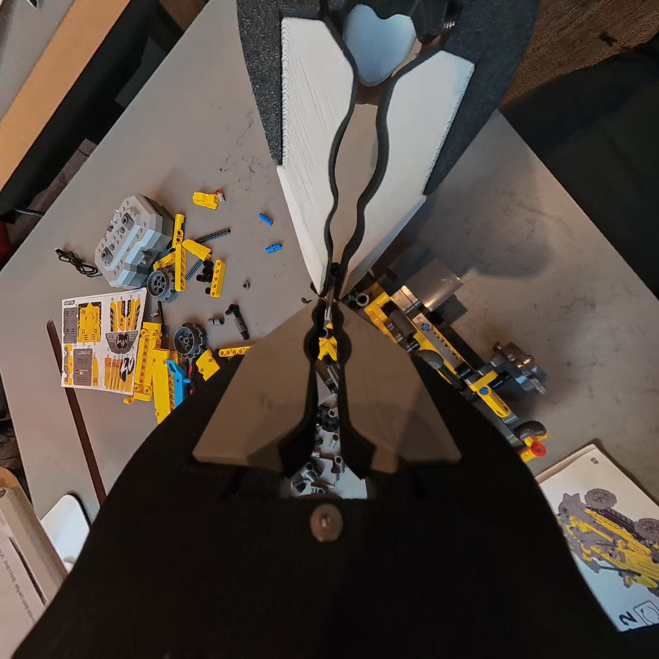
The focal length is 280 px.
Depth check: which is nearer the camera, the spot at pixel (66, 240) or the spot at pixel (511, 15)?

The spot at pixel (511, 15).

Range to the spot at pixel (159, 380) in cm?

30.9 cm.

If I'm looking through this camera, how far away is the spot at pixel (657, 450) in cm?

17.1 cm.

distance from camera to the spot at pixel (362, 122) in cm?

24.7 cm.

